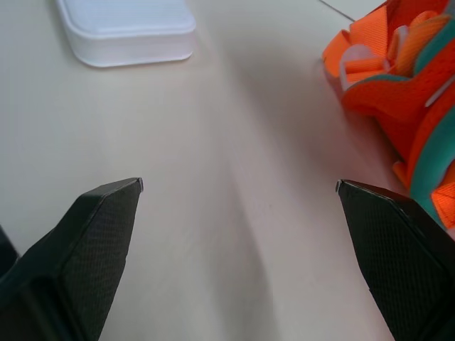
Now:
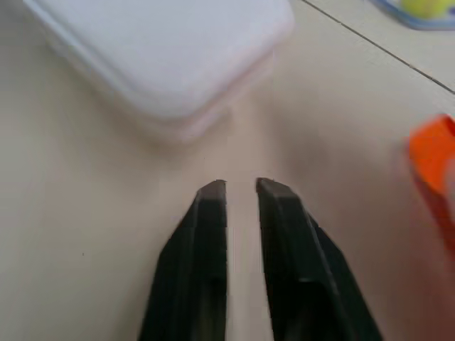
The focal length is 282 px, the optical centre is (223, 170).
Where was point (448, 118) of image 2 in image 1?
[345, 32]
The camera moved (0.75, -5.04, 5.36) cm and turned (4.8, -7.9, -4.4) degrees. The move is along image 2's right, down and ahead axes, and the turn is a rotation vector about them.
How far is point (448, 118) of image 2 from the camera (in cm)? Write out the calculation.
Same point in image 1: (345, 32)
Lens distortion: small
Corrected for the turn = (345, 32) rotated by (-4.8, 7.9, 4.4) degrees = (399, 63)
Parallax in y = 63 − 118 = -55 px
Pixels from centre = 63 − 170 = -107 px
Depth = (focal length × move down − pixels from centre × move ahead) / parallax = (282 × (-5.04) − (-107) × 5.36) / (-55) = (-1421.28 − (-573.52)) / (-55) = -847.76 / (-55) = 15.4 cm
